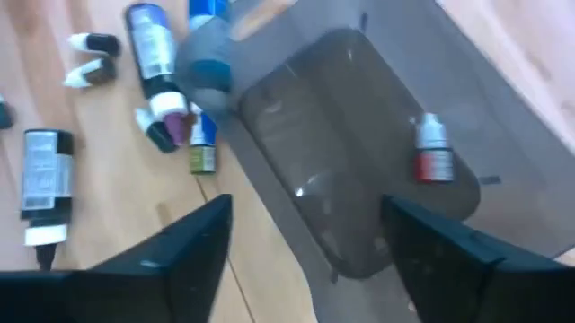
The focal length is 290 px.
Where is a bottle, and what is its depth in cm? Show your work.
Pixel: (146, 19)
Edge pixels: (140, 78), (172, 70)
Apparent size = √((172 - 140)² + (78 - 70)²) = 33 px
True size ≈ 2.6 cm
Depth = focal length × true size / apparent size = 290 × 2.6 / 33 = 22.8 cm
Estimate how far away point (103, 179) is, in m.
0.27
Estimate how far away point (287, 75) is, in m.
0.24
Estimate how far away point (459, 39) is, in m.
0.22
